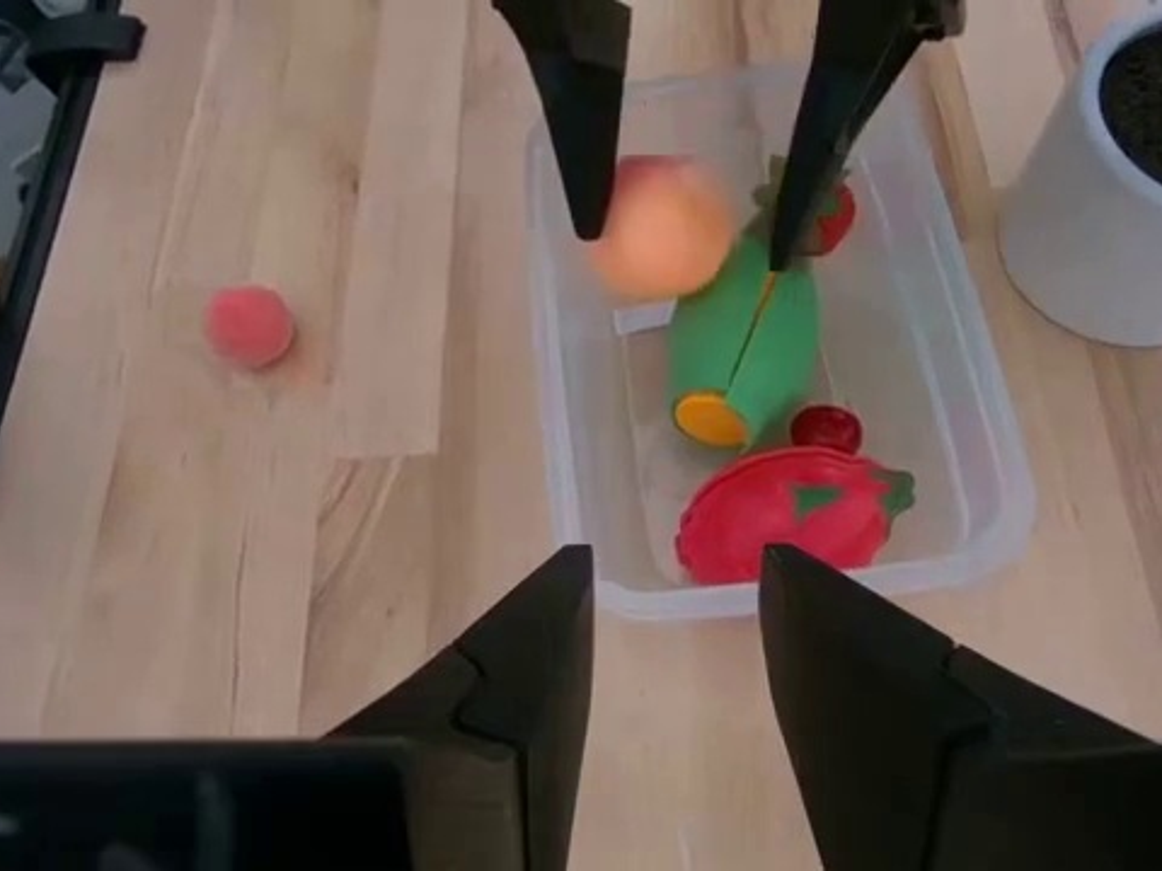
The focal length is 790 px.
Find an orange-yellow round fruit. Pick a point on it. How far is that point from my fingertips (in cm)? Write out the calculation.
Where the fingertips would meet: pixel (694, 576), depth ~ 10.9 cm
Orange-yellow round fruit: pixel (659, 250), depth ~ 25.4 cm
Ahead = object depth - fingertip depth = 25.4 - 10.9 = 14.5 cm
Right of the fingertips ~ 0.3 cm
Down from the fingertips ~ -8.0 cm
Total distance = sqrt(ahead**2 + right**2 + down**2) = sqrt(14.5**2 + 0.3**2 + (-8.0)**2) = 16.6 cm
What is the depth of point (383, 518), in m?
0.298
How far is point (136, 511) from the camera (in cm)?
30.8
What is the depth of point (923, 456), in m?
0.240
